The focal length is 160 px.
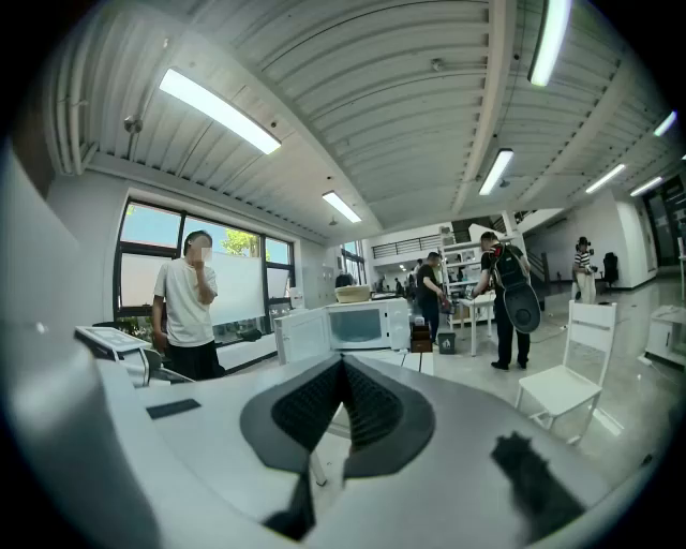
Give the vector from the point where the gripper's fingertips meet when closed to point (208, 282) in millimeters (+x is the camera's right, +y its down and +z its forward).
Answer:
(-1024, -8, 890)

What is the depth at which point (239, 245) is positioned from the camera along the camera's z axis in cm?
284.5

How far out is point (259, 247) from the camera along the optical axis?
10.678ft

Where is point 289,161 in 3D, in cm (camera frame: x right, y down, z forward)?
(-73.9, -152.0, 180.2)

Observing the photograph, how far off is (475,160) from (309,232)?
3918mm

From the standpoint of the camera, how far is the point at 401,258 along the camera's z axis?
417.7 centimetres

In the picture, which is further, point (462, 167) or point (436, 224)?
point (436, 224)

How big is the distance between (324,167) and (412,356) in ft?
7.962

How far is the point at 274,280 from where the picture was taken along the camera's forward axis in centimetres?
351.4

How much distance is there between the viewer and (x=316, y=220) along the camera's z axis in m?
3.743

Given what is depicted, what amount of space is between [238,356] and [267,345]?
21.96 inches

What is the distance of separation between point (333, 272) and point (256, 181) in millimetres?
3267

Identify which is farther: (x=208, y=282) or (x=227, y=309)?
(x=227, y=309)

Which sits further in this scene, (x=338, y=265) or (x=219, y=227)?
(x=338, y=265)

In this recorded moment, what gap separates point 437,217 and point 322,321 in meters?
4.090

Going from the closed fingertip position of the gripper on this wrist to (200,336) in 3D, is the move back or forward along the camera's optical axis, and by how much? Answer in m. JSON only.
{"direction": "forward", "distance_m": 0.768}

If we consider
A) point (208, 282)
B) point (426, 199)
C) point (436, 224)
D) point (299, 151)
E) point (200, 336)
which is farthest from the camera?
point (436, 224)

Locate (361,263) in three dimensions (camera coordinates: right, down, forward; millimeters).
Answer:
(441, -373, 4488)

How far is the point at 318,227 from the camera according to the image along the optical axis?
420.8 cm

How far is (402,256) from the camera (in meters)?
4.170

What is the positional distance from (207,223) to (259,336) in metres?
2.262

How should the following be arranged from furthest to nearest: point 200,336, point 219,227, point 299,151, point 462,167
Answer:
1. point 219,227
2. point 462,167
3. point 299,151
4. point 200,336

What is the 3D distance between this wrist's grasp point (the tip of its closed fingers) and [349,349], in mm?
790

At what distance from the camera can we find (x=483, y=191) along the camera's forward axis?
2012 mm

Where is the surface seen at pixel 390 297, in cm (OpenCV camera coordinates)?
(24.1, 11.4, 84.9)

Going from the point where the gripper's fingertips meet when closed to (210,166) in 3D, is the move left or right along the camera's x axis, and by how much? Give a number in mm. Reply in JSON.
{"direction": "left", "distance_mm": 1780}

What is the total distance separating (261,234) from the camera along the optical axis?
10.725 feet
